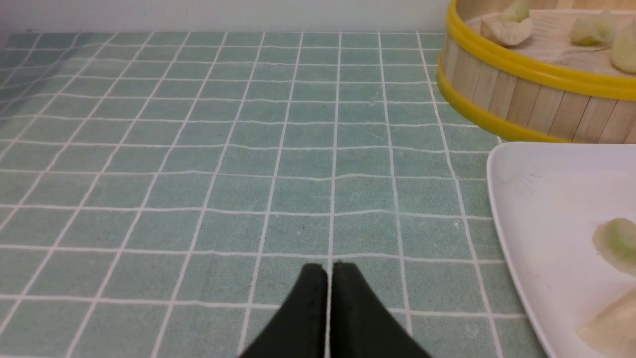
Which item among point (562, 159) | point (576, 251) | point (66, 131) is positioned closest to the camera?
point (576, 251)

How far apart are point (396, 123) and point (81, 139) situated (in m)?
0.270

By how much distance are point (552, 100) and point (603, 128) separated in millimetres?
43

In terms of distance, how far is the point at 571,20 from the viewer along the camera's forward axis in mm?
487

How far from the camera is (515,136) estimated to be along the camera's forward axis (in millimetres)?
374

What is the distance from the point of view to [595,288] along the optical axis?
265mm

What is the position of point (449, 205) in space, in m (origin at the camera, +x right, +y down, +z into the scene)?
(0.093, 0.015, 0.323)

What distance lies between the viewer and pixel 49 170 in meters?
0.351

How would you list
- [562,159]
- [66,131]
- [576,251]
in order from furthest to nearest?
[66,131] > [562,159] > [576,251]

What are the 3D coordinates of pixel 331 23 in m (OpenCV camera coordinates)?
(0.014, -0.199, 0.555)

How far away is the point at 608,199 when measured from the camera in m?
0.319

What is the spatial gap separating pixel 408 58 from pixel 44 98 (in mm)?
369

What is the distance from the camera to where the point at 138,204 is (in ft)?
1.060

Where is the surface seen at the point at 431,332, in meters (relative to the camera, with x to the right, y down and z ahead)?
(0.062, 0.082, 0.249)

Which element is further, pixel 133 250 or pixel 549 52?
pixel 549 52

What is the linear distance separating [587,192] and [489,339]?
150 mm

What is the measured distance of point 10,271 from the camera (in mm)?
278

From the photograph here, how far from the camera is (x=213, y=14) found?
0.545 m

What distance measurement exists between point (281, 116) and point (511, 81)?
194 mm

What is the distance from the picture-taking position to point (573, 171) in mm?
338

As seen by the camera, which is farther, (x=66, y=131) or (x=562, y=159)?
(x=66, y=131)

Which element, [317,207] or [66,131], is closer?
[317,207]

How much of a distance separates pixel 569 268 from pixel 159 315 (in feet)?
0.806
